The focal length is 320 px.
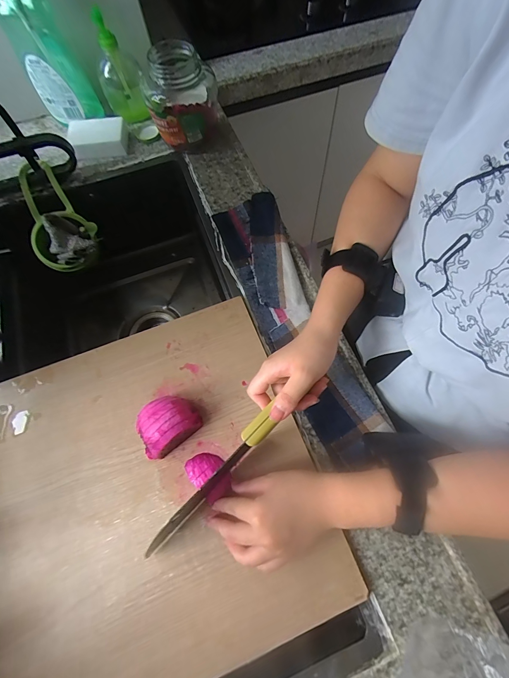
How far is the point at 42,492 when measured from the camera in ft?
1.31

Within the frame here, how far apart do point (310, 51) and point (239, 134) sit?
25.2 cm

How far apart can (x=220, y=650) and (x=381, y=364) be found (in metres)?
0.34

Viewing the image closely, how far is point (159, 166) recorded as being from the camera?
23.94 inches

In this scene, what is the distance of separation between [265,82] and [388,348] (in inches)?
28.32

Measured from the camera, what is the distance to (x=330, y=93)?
845 millimetres

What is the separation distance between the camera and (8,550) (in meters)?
0.38

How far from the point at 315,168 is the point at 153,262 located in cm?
67.6

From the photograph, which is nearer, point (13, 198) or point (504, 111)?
point (504, 111)

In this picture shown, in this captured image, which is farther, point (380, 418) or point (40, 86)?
point (40, 86)

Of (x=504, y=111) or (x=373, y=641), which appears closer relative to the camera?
(x=504, y=111)

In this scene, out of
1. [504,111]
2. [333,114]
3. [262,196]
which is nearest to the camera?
[504,111]

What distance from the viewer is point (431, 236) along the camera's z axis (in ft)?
0.77

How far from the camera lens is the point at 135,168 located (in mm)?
603

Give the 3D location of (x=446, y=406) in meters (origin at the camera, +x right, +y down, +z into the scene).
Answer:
(0.215, 0.075, 0.352)

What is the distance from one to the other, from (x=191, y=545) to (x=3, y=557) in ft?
0.68

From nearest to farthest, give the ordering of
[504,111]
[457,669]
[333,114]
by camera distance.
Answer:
[504,111], [457,669], [333,114]

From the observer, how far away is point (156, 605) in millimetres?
350

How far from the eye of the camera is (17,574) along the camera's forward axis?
0.37 m

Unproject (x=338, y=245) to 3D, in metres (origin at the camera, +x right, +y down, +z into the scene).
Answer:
(0.095, -0.108, 0.353)

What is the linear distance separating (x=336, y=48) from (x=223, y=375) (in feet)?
2.79

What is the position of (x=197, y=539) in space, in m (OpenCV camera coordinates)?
(-0.063, 0.222, 0.367)

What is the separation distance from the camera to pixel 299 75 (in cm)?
73.4
